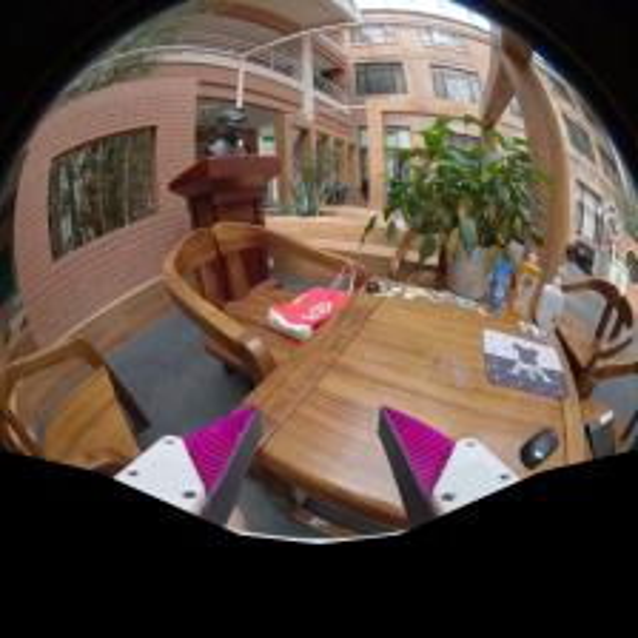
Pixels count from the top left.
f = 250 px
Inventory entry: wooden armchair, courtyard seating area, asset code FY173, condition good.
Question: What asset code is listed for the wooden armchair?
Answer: The asset code listed for the wooden armchair is FY173.

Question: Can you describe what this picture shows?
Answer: A gripper with two magenta-sided fingers is held near a wooden table with a mouse, a mouse pad, bottles and a leafy plant, with wooden chairs around it and a bust on a stand in a courtyard behind.

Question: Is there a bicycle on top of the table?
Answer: No

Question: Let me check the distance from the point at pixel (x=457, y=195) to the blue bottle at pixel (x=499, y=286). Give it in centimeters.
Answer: 53.7

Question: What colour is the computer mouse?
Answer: Black

